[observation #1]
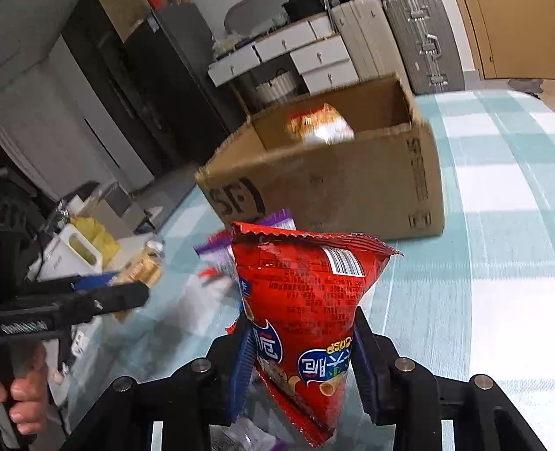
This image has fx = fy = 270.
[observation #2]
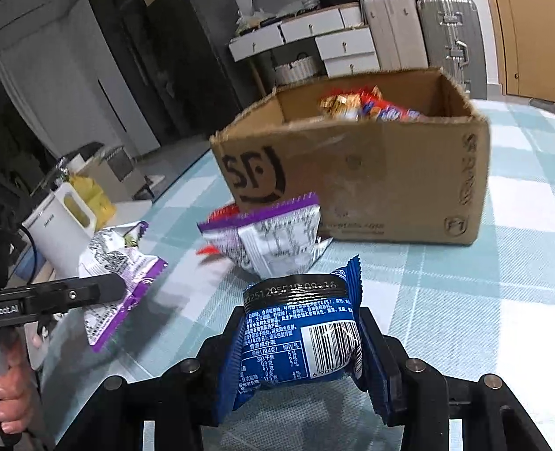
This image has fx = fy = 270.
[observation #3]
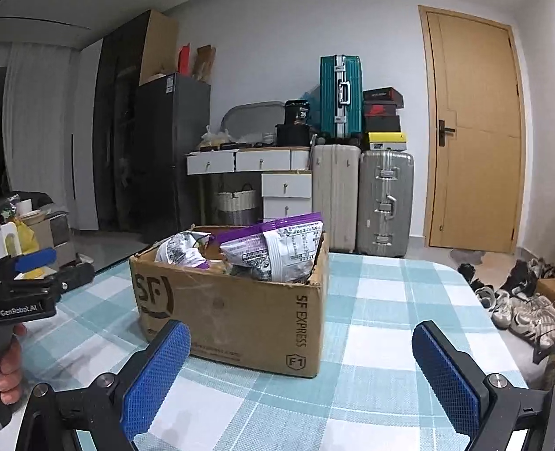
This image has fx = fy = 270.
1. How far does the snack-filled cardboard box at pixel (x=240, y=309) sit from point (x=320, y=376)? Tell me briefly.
It comes to 0.108 meters.
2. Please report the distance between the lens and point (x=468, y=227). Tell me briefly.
Approximately 2.251 meters.
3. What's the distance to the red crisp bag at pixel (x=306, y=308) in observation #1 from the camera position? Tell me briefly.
The depth is 0.090 meters.
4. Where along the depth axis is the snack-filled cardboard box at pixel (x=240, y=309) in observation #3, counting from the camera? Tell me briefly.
It's 0.220 meters away.
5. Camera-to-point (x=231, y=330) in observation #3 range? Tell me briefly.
The camera is 0.228 meters from point (x=231, y=330) in observation #3.
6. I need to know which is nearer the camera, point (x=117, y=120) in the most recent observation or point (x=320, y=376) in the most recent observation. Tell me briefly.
Point (x=320, y=376) in the most recent observation sits closer.
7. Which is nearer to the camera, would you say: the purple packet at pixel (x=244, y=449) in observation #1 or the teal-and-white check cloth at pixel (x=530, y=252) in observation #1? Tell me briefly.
The closer one is the purple packet.
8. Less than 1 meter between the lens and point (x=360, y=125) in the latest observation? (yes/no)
no
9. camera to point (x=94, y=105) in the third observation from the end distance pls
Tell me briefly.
2.677 meters, roughly.
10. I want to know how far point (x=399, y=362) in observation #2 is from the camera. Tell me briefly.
Looks like 0.070 meters.
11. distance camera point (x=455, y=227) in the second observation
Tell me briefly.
The depth is 0.171 meters.
